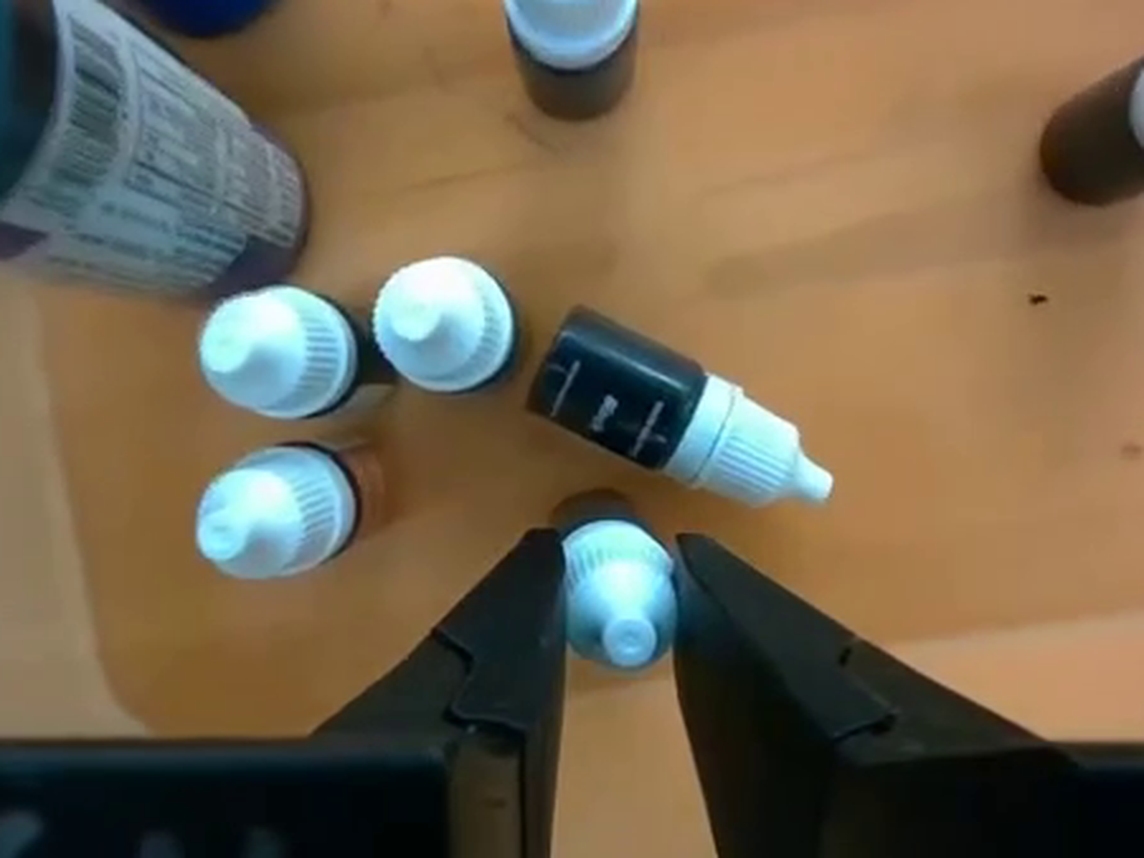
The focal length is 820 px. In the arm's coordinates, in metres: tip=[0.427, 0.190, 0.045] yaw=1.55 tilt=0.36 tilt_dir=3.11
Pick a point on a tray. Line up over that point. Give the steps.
Tray: pixel (158, 567)
Spot straight below the gripper: (632, 576)
Gap right in the picture: about -0.082 m
Gap up in the picture: about -0.005 m
Picture right, in the arm's axes = (cos(yaw), sin(yaw)) = (cos(1.55), sin(1.55)) = (0.021, 1.000)
Picture up, in the arm's axes = (-sin(yaw), cos(yaw)) = (-1.000, 0.021)
Move = gap right * picture right + gap up * picture up = -0.082 * (0.021, 1.000) + (-0.005) * (-1.000, 0.021) = (0.003, -0.082) m
Goal = tip + move = (0.427, 0.190) + (0.003, -0.082) = (0.430, 0.108) m
Length of the move = sqrt(0.003^2 + (-0.082)^2) = 0.082 m
Lined up before moving (within 0.02 m)? 0.082 >= 0.02, so no
